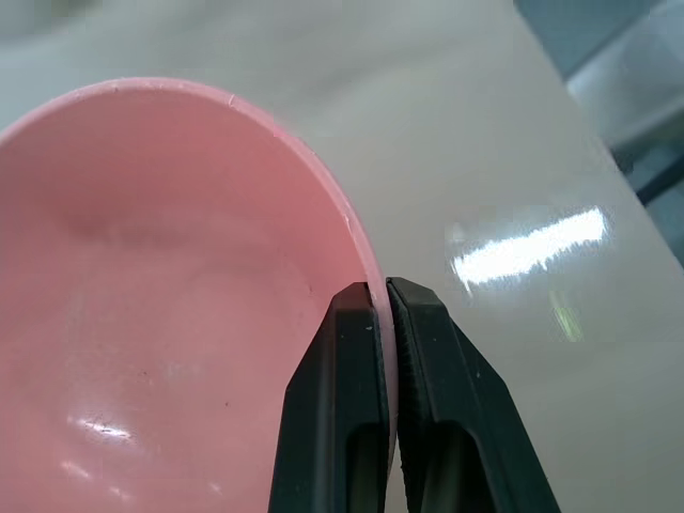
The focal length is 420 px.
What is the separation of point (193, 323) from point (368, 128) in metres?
0.11

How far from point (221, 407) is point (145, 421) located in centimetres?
2.7

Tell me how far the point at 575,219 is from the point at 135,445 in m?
0.17

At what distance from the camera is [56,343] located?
14.1cm

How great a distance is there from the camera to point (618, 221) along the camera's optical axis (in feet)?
0.48

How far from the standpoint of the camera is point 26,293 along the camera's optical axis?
0.14 m

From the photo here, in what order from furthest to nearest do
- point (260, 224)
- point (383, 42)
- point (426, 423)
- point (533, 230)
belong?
point (383, 42) → point (533, 230) → point (260, 224) → point (426, 423)

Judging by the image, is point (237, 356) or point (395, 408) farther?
point (237, 356)

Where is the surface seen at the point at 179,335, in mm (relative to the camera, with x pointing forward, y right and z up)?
(138, -52, -24)

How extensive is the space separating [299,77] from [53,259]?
127mm

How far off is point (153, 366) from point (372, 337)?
98 millimetres

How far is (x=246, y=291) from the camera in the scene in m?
0.13

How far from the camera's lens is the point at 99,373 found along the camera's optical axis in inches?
5.52

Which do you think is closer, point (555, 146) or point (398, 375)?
point (398, 375)

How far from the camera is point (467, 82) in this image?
17.7cm

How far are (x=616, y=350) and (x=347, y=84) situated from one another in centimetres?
14.8

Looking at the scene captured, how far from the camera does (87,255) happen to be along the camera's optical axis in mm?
138

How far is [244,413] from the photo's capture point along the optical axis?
131 millimetres

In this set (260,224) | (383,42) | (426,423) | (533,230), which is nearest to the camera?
(426,423)

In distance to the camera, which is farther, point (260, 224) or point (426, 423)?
point (260, 224)

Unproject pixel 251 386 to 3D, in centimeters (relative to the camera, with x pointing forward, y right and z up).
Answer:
(13.1, -2.7, -3.9)

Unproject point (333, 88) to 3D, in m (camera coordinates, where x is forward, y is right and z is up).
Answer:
(0.190, -0.003, 0.078)

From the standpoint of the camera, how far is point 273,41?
20.5 centimetres
